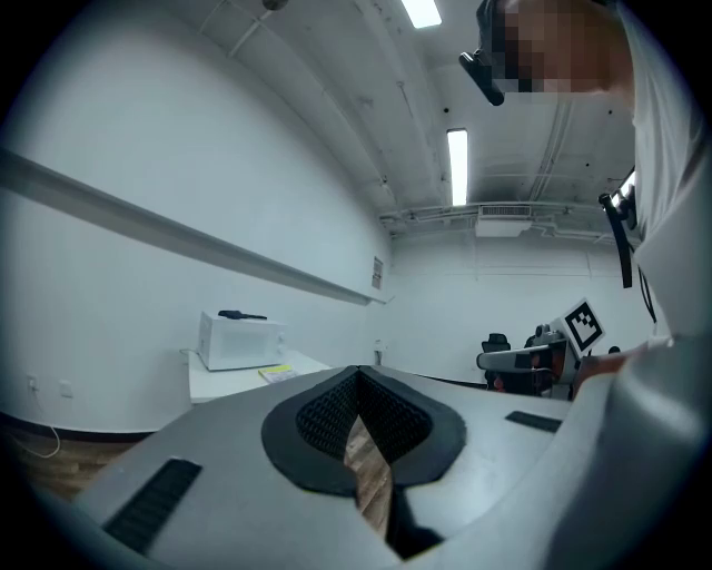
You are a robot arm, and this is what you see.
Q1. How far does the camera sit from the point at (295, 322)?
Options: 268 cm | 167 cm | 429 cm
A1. 167 cm

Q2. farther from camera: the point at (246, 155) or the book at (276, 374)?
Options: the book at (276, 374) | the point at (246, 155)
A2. the point at (246, 155)

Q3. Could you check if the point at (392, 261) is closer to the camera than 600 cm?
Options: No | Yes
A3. Yes

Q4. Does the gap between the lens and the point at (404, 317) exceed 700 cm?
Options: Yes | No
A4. No

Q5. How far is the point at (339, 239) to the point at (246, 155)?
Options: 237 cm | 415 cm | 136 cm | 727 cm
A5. 136 cm

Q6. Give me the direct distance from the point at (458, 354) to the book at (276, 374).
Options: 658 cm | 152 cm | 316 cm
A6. 316 cm

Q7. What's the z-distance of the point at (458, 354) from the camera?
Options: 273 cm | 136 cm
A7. 273 cm

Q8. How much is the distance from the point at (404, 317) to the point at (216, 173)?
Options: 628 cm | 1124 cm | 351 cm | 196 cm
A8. 351 cm

